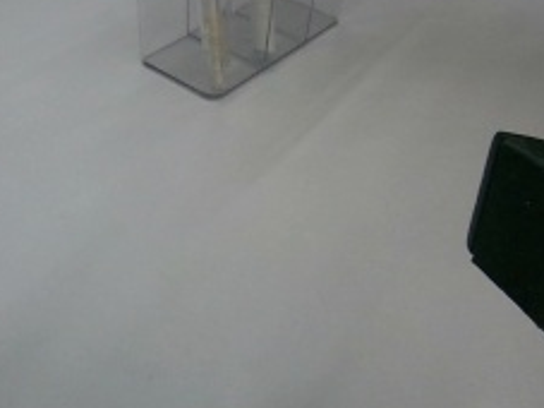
Compare point x=77, y=291 with the organizer at x=276, y=20: which one is closer to the camera? point x=77, y=291
Seen from the camera, which is farther off, point x=224, y=325 or point x=111, y=46? point x=111, y=46
What's the depth to point x=322, y=49? Roughly is fine. approximately 0.32 m
Estimate depth: point x=454, y=15. Roughly is fine. approximately 0.37 m
Does point x=303, y=212 lie beyond 0.29 m of the camera? (yes/no) no
Guess how far point x=200, y=322 is from the lens. Roughly is fine. approximately 0.18 m
Checking: how far is point x=303, y=212 from the organizer at x=276, y=20? Roughly is fine. approximately 0.12 m
